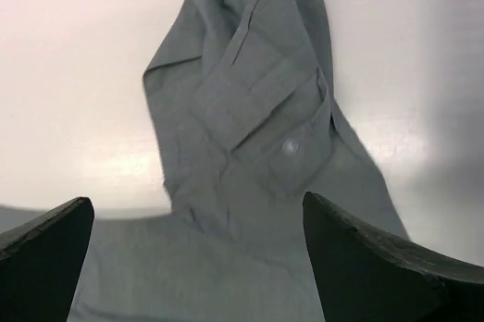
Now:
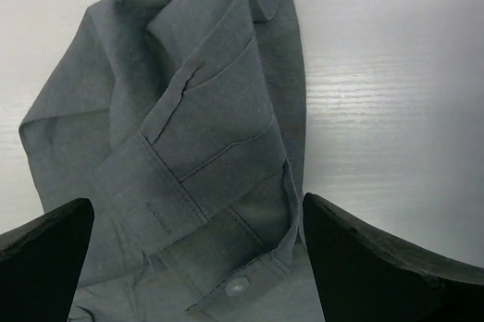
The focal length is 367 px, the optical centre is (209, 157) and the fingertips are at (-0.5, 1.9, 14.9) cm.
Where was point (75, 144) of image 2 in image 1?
[178, 85]
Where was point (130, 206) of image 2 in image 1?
[216, 115]
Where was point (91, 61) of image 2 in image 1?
[188, 29]
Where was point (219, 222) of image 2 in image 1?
[276, 120]
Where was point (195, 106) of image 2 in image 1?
[257, 34]
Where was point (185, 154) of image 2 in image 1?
[252, 69]
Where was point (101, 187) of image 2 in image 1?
[196, 107]
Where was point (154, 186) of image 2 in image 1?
[232, 96]
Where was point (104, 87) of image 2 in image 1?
[197, 44]
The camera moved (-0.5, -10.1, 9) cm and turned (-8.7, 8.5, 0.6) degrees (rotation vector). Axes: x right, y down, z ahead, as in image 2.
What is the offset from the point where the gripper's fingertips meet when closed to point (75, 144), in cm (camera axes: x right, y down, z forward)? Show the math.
Match in image 1: (178, 85)
Lens distortion: small
Without the rotation = (178, 85) rotated by (8.7, -8.5, -0.6) degrees = (118, 23)
Parallax in y = 23 - 144 = -121 px
Pixels from centre = 23 - 157 = -134 px
Depth = (focal length * move down - pixels from centre * move ahead) / parallax = (367 * (-10.1) - (-134) * 9) / (-121) = (-3706.7 - (-1206)) / (-121) = -2500.7 / (-121) = 20.7 cm
Right of the camera = (x - centre x) * depth / focal length = (75 - 209) * 20.7 / 367 = -7.6 cm
Down from the camera = (y - centre y) * depth / focal length = (144 - 157) * 20.7 / 367 = -0.7 cm
Offset = (right, down, depth) - fingertips = (-7.6, -0.7, 20.7) - (-0.5, 1.9, 14.9) = (-7.1, -2.6, 5.8) cm
Would the fingertips close on that exact spot? no
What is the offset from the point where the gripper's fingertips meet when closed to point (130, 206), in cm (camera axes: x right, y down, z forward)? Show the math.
Match in image 1: (216, 115)
Lens distortion: small
Without the rotation = (216, 115) rotated by (8.7, -8.5, -0.6) degrees = (160, 57)
Parallax in y = 57 - 206 = -149 px
Pixels from centre = 57 - 157 = -100 px
Depth = (focal length * move down - pixels from centre * move ahead) / parallax = (367 * (-10.1) - (-100) * 9) / (-149) = (-3706.7 - (-900)) / (-149) = -2806.7 / (-149) = 18.8 cm
Right of the camera = (x - centre x) * depth / focal length = (130 - 209) * 18.8 / 367 = -4.0 cm
Down from the camera = (y - centre y) * depth / focal length = (206 - 157) * 18.8 / 367 = 2.5 cm
Offset = (right, down, depth) - fingertips = (-4.0, 2.5, 18.8) - (-0.5, 1.9, 14.9) = (-3.5, 0.6, 3.9) cm
Would the fingertips close on that exact spot? no
